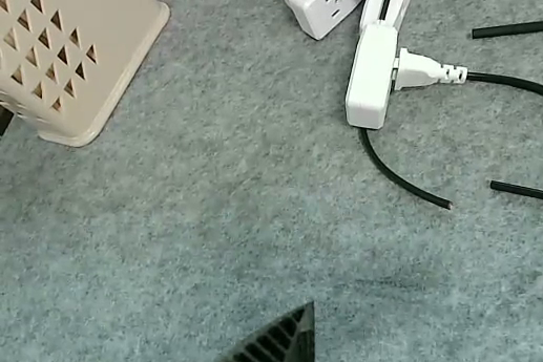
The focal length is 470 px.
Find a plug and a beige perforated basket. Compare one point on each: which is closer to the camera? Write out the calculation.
Plug: at (425, 70), depth ~ 25.2 cm
Beige perforated basket: at (74, 57), depth ~ 32.8 cm
Comparison: 25.2 < 32.8
Closer: plug
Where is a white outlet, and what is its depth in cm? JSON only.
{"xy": [370, 82], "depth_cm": 24.3}
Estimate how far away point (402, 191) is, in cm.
24.8
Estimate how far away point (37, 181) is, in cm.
35.5
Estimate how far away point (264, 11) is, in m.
0.350
